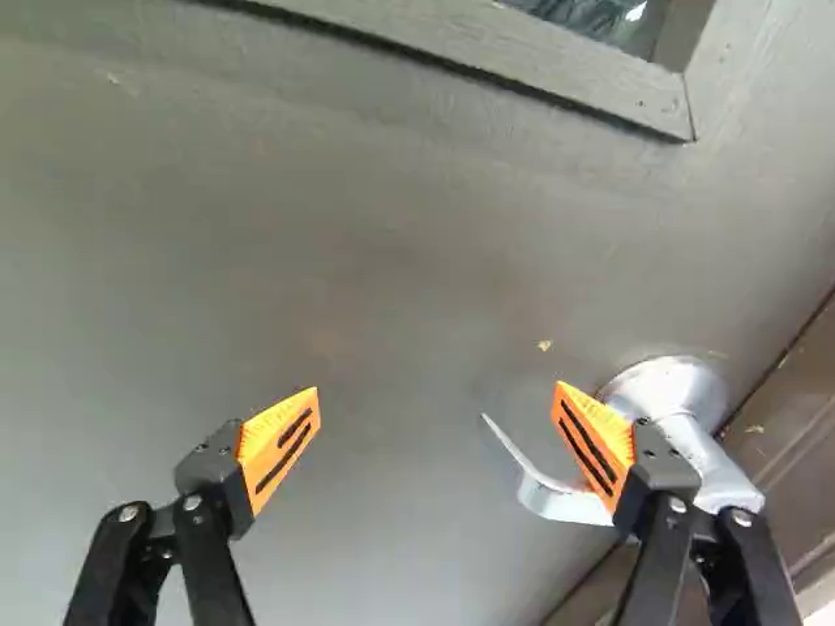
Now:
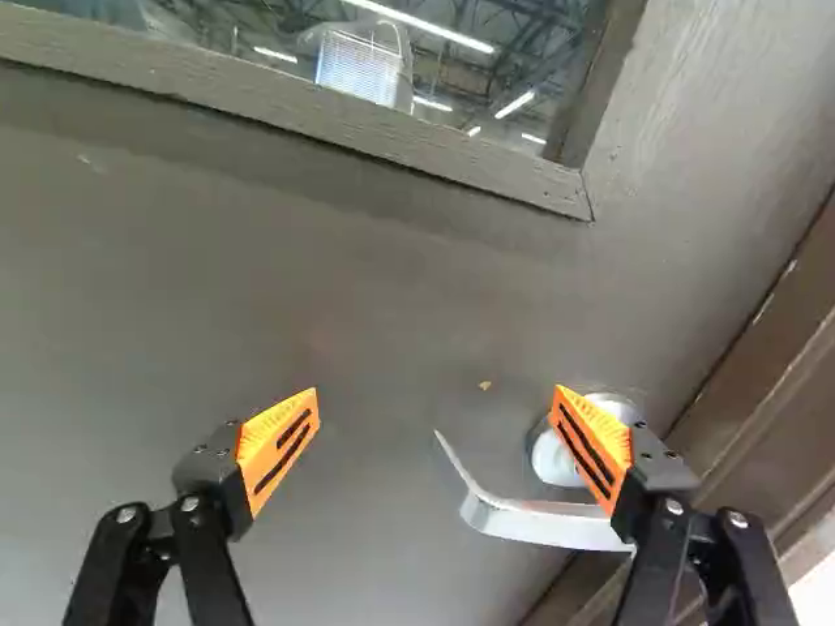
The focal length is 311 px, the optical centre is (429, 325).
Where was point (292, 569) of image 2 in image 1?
[327, 545]
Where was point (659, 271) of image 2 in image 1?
[758, 210]
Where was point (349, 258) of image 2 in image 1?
[393, 196]
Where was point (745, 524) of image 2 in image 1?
on the gripper
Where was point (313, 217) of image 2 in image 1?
[353, 143]
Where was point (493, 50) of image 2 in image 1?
out of view
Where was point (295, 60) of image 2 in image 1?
out of view
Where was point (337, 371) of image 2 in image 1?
[377, 332]
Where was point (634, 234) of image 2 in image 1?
[734, 161]
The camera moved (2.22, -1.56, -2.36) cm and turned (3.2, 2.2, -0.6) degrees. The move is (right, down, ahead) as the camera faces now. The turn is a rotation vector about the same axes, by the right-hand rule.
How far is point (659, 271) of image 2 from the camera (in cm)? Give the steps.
In image 1: (758, 210)
Lens distortion: too large to triangulate
Estimated depth ≈ 18.3 cm
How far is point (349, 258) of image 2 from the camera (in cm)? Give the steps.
In image 1: (393, 196)
Lens distortion: small
Corrected for the turn = (393, 196) rotated by (-3.2, -2.2, 0.6) degrees = (383, 215)
Shift in y = 215 − 258 = -43 px
Pixels from centre = 215 − 325 = -110 px
Depth = (focal length × move down − pixels from centre × move ahead) / shift = (311 × (-1.56) − (-110) × (-2.36)) / (-43) = (-485.16 − 259.6) / (-43) = -744.76 / (-43) = 17.3 cm
